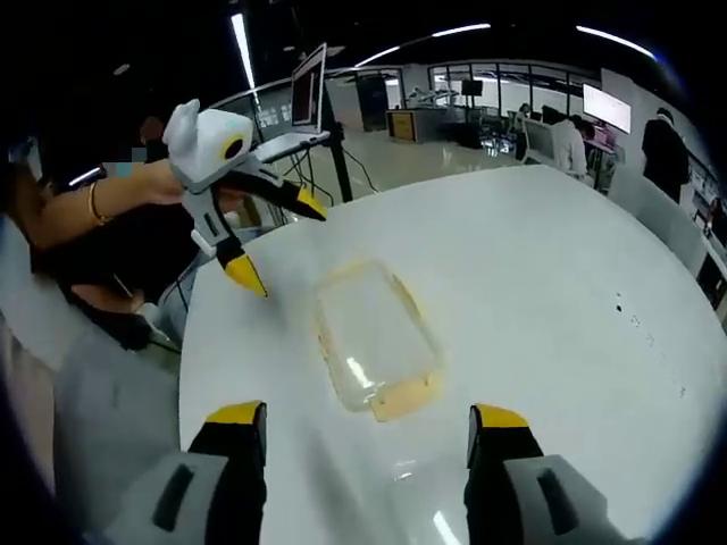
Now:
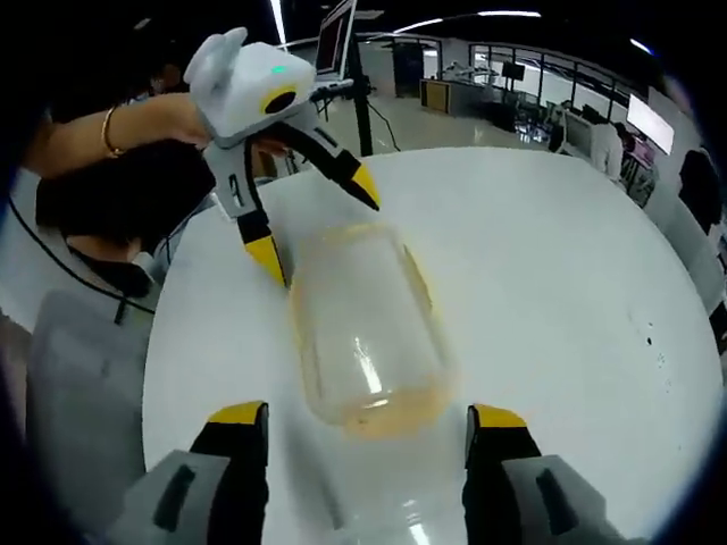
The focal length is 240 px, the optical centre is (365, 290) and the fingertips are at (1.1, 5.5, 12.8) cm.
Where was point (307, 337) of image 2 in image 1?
[329, 349]
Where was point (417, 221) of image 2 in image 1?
[400, 254]
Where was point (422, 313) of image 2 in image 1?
[412, 319]
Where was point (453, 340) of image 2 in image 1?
[440, 336]
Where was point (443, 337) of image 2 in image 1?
[431, 335]
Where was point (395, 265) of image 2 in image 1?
[388, 289]
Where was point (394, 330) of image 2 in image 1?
[392, 335]
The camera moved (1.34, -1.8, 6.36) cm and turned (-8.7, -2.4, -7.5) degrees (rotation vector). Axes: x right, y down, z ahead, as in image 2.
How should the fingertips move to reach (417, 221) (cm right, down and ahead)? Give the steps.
Same point in image 1: (400, 254)
Lens distortion: small
With the camera's turn undone = (400, 254) rotated by (8.7, 2.4, 7.5) degrees = (419, 221)
Parallax in x = 419 - 417 = 2 px, too small to triangulate
Estimated depth ~ 26.9 cm
Right of the camera ~ 6.1 cm
Down from the camera ~ -8.1 cm
From the fingertips = (right, down, depth) - fingertips = (6.1, -8.1, 26.9) - (1.1, 5.5, 12.8) = (5.0, -13.6, 14.1) cm
Between the fingers? no
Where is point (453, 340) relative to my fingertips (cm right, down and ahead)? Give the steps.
Same point in image 1: (440, 336)
Lens distortion: small
With the camera's turn undone = (440, 336) rotated by (8.7, 2.4, 7.5) degrees = (445, 309)
Parallax in y = 309 - 340 = -31 px
Pixels from centre = 309 - 290 = 19 px
Depth = (focal length * move down - pixels from centre * move ahead) / parallax = (240 * (-1.8) - 19 * 6.36) / (-31) = (-432 - 120.84) / (-31) = -552.84 / (-31) = 17.8 cm
Right of the camera ~ 7.0 cm
Down from the camera ~ 3.9 cm
From the fingertips = (right, down, depth) - fingertips = (7.0, 3.9, 17.8) - (1.1, 5.5, 12.8) = (5.9, -1.6, 5.0) cm
Between the fingers? no
